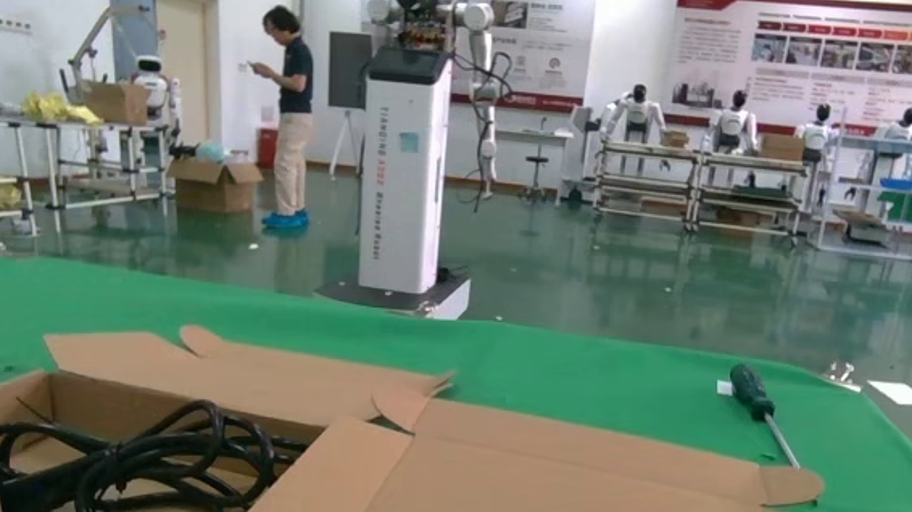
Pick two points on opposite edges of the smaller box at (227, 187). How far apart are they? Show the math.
Actual span: about 61.8 cm
Edge pixels: (177, 182), (255, 190)
Apparent span = sqrt((255 - 177)^2 + (190 - 182)^2) = 78 px
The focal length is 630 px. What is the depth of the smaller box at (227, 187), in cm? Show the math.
Distance = focal length * actual span / apparent span = 630 * 61.8 / 78 = 499.2 cm
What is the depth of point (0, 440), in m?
0.413
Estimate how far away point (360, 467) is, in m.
0.378
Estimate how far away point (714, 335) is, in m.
3.383
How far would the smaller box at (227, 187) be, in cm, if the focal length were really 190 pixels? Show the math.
Distance = focal length * actual span / apparent span = 190 * 61.8 / 78 = 150.5 cm
